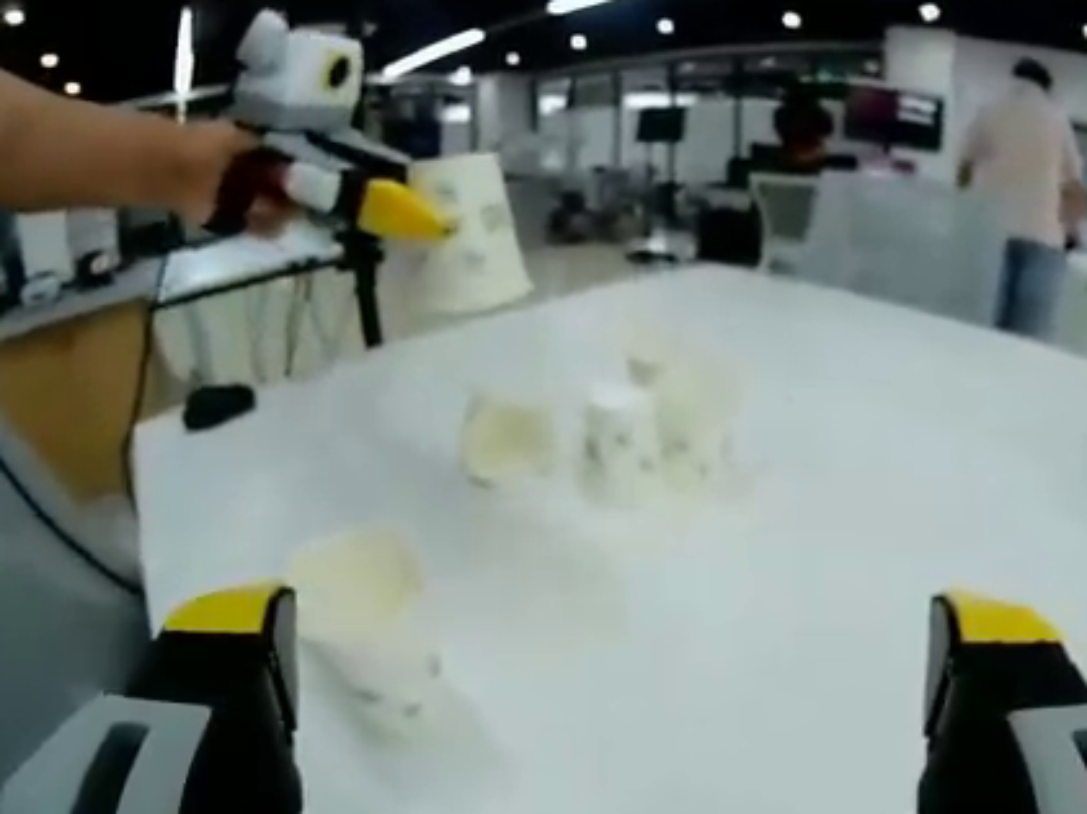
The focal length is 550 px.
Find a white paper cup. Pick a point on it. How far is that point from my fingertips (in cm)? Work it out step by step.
Where the fingertips would meet: at (649, 580), depth ≈ 12.8 cm
White paper cup: at (620, 419), depth ≈ 38.3 cm
Ahead = object depth - fingertip depth = 38.3 - 12.8 = 25.5 cm
Right of the fingertips ≈ 0.1 cm
Down from the fingertips ≈ -1.1 cm
Straight-line distance = sqrt(ahead^2 + right^2 + down^2) = sqrt(25.5^2 + 0.1^2 + (-1.1)^2) = 25.5 cm
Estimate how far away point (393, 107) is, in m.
5.25
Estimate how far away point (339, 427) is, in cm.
51.2
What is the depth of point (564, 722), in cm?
23.0
